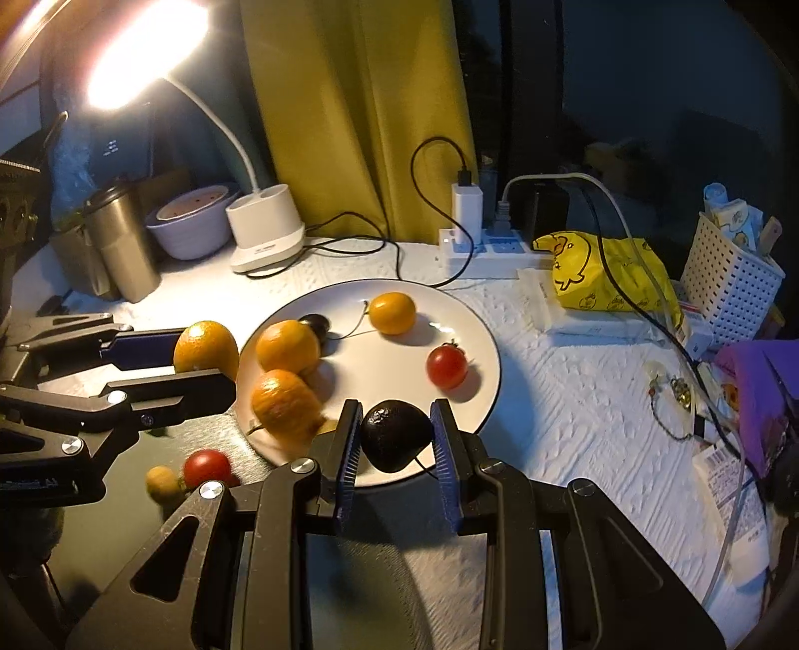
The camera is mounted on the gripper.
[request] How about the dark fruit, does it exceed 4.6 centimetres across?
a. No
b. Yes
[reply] a
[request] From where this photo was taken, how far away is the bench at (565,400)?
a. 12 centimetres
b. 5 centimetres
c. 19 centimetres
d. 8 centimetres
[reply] c
